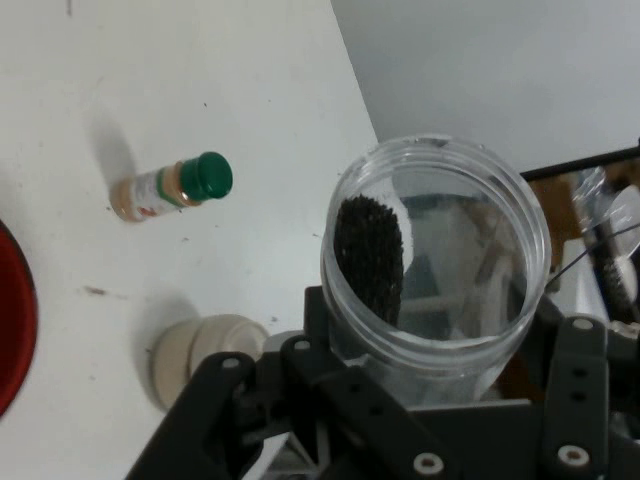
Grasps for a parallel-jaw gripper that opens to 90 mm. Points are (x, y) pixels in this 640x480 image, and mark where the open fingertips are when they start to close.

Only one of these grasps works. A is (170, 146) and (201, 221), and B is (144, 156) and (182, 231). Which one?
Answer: A

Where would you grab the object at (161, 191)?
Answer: [[176, 146], [201, 218]]

